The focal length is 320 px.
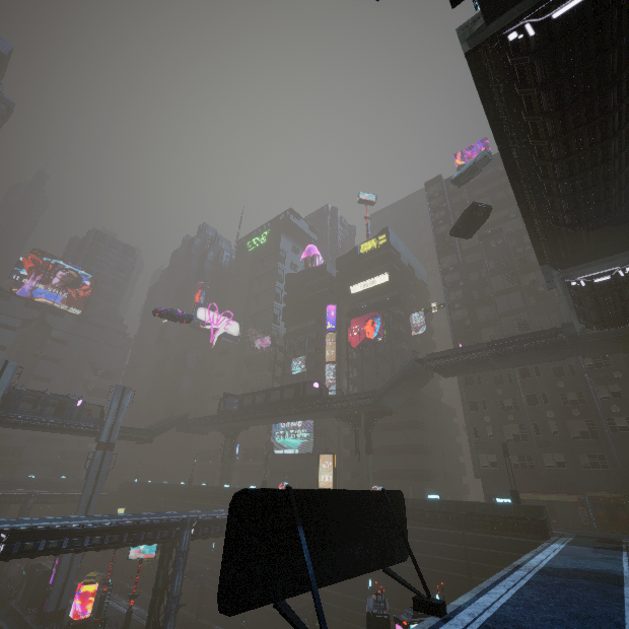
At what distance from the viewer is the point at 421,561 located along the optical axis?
27590 mm

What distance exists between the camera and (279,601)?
6828 millimetres

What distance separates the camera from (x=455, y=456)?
164 ft

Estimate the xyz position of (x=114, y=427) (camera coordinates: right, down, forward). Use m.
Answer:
(-28.88, 16.30, 46.98)

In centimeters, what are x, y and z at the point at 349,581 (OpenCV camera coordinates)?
(331, 2521, 3087)

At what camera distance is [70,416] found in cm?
4433

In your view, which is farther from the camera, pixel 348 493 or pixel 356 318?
pixel 356 318

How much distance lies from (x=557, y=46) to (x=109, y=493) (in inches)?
3437

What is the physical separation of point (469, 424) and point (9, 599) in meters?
63.9

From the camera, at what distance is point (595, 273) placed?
23044mm

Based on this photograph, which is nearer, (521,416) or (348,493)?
(348,493)

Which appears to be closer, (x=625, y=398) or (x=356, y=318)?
(x=625, y=398)

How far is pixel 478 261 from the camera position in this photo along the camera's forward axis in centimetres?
4639

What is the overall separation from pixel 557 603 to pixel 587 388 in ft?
98.4

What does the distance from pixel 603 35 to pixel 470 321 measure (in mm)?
35483

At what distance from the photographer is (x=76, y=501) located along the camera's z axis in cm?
6246

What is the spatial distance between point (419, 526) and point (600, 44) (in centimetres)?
3326

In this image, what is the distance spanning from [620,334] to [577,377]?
1182cm

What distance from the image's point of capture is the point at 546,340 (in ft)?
93.0

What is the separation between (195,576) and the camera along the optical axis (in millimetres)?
40666

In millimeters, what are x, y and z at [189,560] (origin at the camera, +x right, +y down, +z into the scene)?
(-17364, 34111, 45369)

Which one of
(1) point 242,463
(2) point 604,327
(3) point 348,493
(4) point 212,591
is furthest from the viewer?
(1) point 242,463

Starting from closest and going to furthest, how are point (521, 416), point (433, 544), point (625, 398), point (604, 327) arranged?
point (604, 327)
point (433, 544)
point (625, 398)
point (521, 416)
